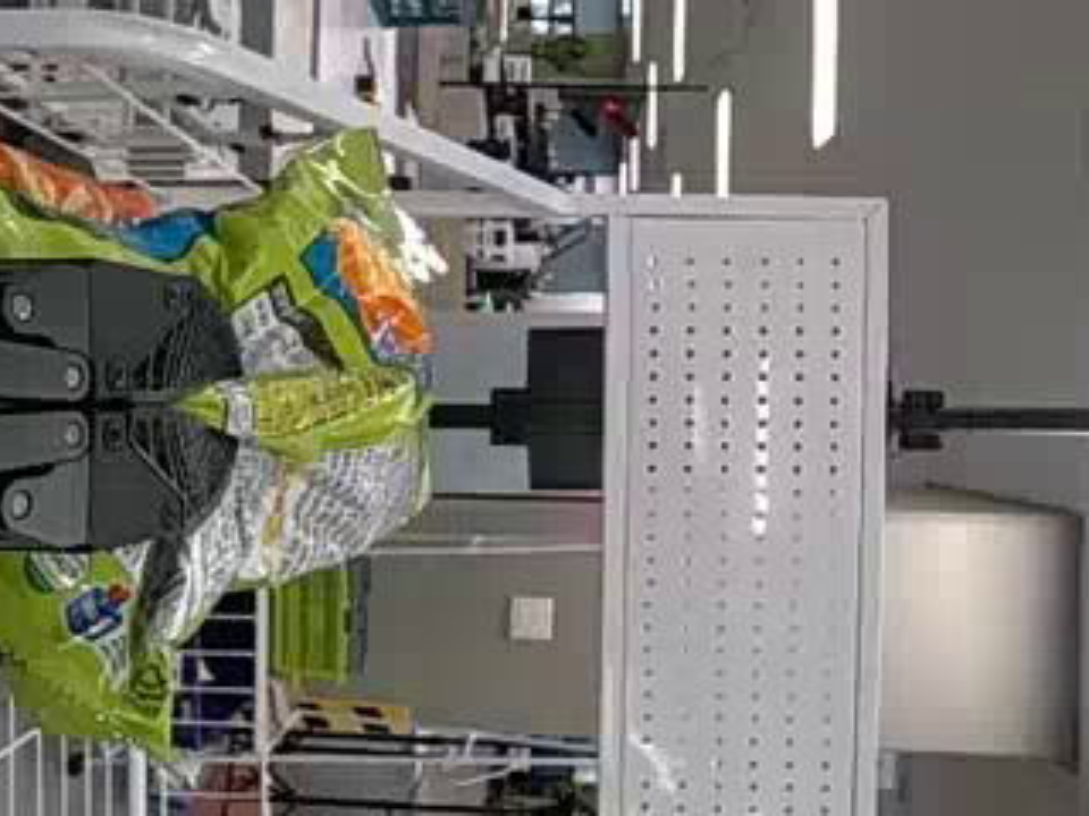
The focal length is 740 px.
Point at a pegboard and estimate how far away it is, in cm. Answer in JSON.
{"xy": [746, 324], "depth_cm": 50.0}
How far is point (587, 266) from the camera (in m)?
9.955
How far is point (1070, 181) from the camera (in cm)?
214.9
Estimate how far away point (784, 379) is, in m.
0.500
